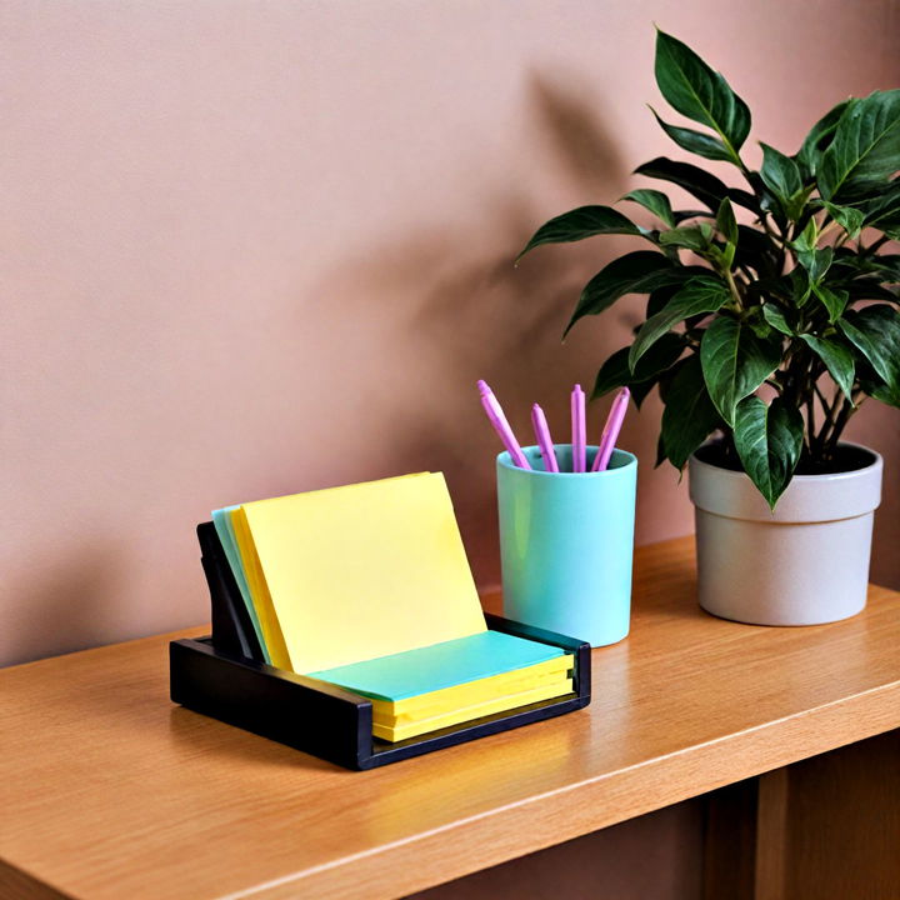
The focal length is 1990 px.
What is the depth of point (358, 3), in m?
0.973
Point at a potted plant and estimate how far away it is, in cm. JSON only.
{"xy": [763, 336], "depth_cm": 92.4}
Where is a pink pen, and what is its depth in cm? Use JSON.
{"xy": [579, 430], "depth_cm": 96.0}
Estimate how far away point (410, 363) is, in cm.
103.0
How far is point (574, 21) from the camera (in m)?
1.057
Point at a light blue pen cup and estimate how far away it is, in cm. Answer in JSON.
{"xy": [569, 544], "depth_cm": 93.2}
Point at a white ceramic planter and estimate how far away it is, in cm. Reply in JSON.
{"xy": [784, 545], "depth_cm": 98.1}
